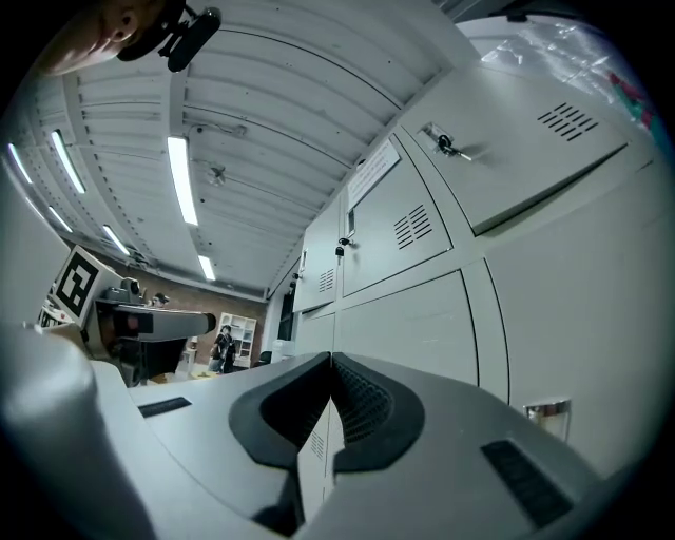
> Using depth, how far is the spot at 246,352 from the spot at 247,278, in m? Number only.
2.06
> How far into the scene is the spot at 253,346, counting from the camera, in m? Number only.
3.99
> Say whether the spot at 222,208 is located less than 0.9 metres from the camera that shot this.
no
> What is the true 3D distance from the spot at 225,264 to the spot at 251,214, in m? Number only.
1.96
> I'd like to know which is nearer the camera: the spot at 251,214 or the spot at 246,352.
spot at 251,214
